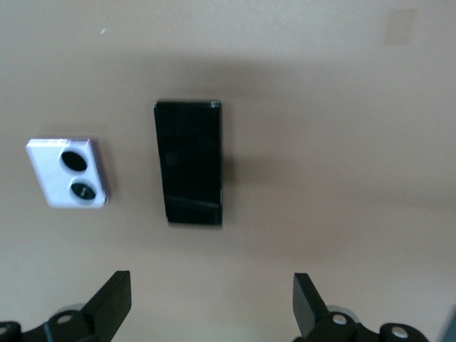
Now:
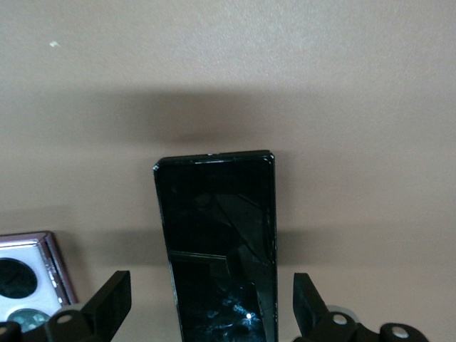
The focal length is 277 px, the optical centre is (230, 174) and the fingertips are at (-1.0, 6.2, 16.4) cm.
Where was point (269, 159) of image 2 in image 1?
[216, 107]
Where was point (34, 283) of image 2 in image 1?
[85, 165]
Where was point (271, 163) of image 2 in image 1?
[217, 110]
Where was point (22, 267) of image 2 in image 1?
[80, 154]
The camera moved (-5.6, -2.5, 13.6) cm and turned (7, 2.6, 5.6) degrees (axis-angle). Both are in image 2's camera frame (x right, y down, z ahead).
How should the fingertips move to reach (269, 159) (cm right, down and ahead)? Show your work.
Match in image 1: (216, 107)
Lens distortion: small
With the camera's turn undone = (216, 107) rotated by (-7, -2.6, -5.6) degrees = (199, 144)
Disparity in x = 199 - 269 = -70 px
Pixels from centre = 199 - 230 = -31 px
Depth = (focal length * move right - pixels from centre * move ahead) / disparity = (277 * (-5.6) - (-31) * 13.6) / (-70) = (-1551.2 - (-421.6)) / (-70) = -1129.6 / (-70) = 16.1 cm
Right of the camera = (x - centre x) * depth / focal length = (269 - 230) * 16.1 / 277 = 2.3 cm
Down from the camera = (y - centre y) * depth / focal length = (159 - 174) * 16.1 / 277 = -0.9 cm
Offset = (right, down, depth) - fingertips = (2.3, -0.9, 16.1) - (-1.0, 6.2, 16.4) = (3.3, -7.1, -0.3) cm
Would the fingertips close on that exact spot? no
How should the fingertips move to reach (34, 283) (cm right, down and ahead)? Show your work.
Match in image 1: (85, 165)
Lens distortion: small
With the camera's turn undone = (85, 165) rotated by (-7, -2.6, -5.6) degrees = (69, 214)
Disparity in y = 214 - 283 = -69 px
Pixels from centre = 214 - 174 = 40 px
Depth = (focal length * move down - pixels from centre * move ahead) / disparity = (277 * (-2.5) - 40 * 13.6) / (-69) = (-692.5 - 544) / (-69) = -1236.5 / (-69) = 17.9 cm
Right of the camera ~ -12.8 cm
Down from the camera ~ 7.2 cm
Offset = (right, down, depth) - fingertips = (-12.8, 7.2, 17.9) - (-1.0, 6.2, 16.4) = (-11.8, 1.0, 1.5) cm
Would the fingertips close on that exact spot? no
